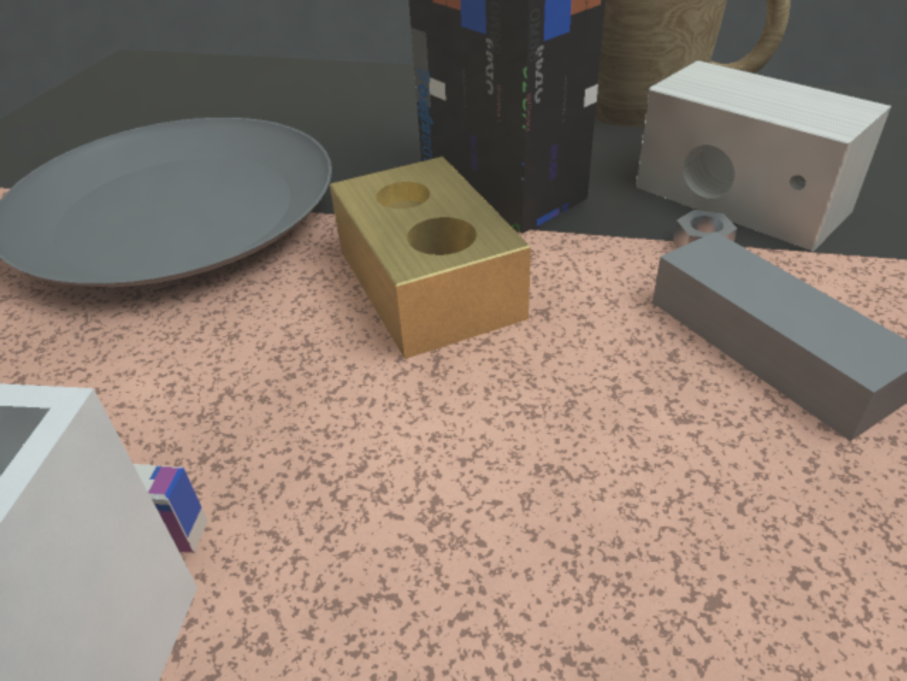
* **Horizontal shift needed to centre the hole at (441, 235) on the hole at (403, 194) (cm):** 3 cm
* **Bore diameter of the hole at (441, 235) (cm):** 2 cm
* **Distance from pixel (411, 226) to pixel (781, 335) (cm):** 12 cm
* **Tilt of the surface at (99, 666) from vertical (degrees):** 0 degrees
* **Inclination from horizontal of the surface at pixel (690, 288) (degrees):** 90 degrees
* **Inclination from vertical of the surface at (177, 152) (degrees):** 67 degrees
